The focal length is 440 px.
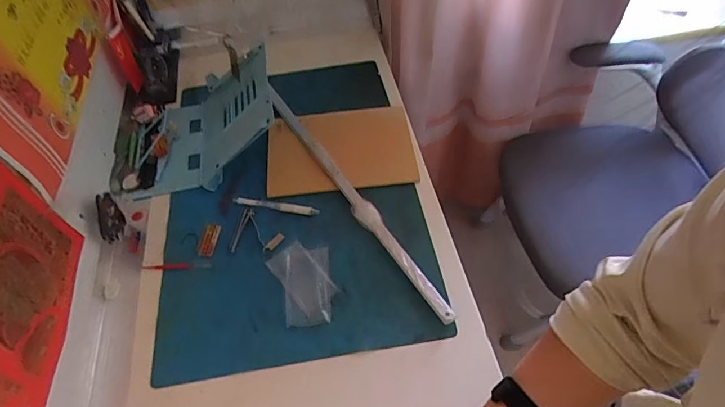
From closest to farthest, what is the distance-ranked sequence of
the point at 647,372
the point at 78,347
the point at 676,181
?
the point at 647,372
the point at 78,347
the point at 676,181

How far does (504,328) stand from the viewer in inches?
54.76

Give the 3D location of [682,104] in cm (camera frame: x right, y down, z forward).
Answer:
(77.7, -24.1, 105.7)

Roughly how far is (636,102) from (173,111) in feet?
3.60

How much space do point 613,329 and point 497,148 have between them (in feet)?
3.00

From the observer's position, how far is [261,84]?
2.291ft

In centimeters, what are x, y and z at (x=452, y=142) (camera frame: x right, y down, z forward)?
(24.0, -16.2, 115.6)

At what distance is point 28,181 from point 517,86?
37.14 inches

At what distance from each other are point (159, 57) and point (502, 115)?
80.3 centimetres

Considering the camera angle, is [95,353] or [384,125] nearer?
[95,353]

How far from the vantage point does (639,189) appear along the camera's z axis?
3.915 ft

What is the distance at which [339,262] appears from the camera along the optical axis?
0.61 m

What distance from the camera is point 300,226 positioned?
0.65 m

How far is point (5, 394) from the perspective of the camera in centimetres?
41.1

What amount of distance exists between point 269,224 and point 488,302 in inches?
38.21

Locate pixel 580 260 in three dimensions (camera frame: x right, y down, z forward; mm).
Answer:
(612, 160, 1221)

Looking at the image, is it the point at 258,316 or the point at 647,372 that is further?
the point at 258,316

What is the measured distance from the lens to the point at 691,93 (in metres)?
1.04

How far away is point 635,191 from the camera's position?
1.20 metres

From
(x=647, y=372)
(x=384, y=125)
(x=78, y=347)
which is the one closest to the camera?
(x=647, y=372)

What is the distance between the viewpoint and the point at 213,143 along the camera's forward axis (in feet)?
2.40

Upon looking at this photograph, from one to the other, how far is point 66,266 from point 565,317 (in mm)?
564

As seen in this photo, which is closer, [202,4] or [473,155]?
[202,4]
